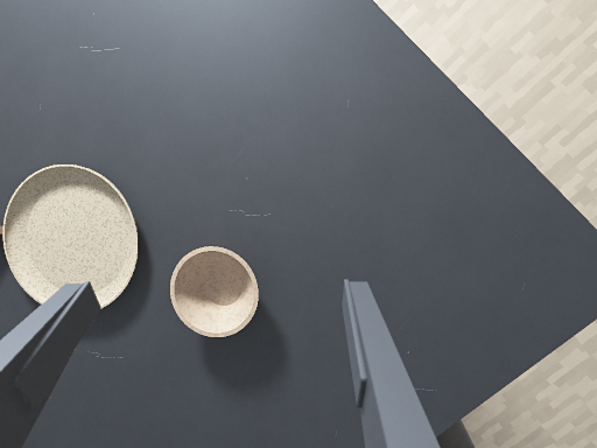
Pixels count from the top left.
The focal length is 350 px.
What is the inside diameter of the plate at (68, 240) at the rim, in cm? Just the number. 17.6
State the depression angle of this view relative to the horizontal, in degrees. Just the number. 80
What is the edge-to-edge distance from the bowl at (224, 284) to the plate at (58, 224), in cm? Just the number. 5.7
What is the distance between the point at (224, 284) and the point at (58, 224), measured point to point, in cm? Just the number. 22.3
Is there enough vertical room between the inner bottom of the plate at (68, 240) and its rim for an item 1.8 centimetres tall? no
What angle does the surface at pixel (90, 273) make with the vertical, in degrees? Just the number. 90
